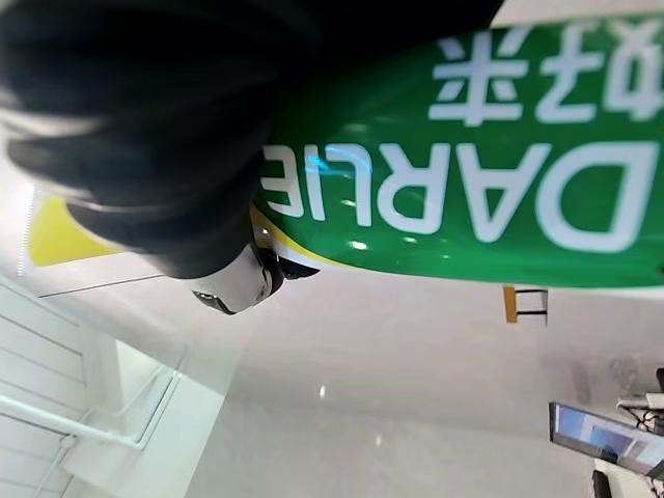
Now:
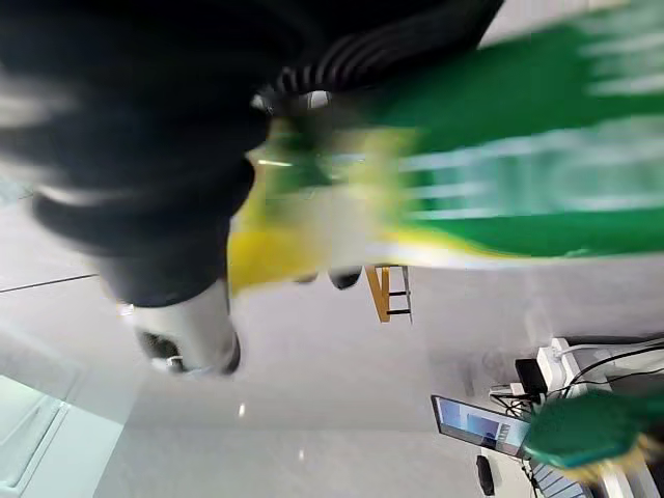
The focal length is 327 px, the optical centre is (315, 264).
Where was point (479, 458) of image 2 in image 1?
[596, 472]
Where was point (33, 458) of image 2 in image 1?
[152, 417]
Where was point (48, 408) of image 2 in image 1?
[164, 376]
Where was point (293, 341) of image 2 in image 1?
[388, 333]
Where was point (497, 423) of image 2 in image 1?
[630, 439]
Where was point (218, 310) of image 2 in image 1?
moved
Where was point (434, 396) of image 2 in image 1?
[553, 403]
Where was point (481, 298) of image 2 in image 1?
[621, 297]
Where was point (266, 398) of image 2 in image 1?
[354, 385]
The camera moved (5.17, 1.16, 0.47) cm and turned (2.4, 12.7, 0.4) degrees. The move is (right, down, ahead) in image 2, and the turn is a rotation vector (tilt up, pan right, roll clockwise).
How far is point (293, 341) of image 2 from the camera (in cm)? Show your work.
Same point in image 1: (388, 333)
Lens distortion: small
Without the rotation = (388, 333) rotated by (-2.4, -12.7, -0.4) degrees = (315, 345)
Shift in x = 315 - 293 = 22 px
Pixels from centre = 315 - 315 = 0 px
Depth = (focal length * move right - pixels from centre * move ahead) / shift = (327 * 5.17 - 0 * 0.47) / 22 = (1690.59 - 0) / 22 = 1690.59 / 22 = 76.8 cm
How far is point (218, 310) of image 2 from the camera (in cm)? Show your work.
Same point in image 1: it moved, so can't triangulate
Estimated depth ≈ 13.9 cm
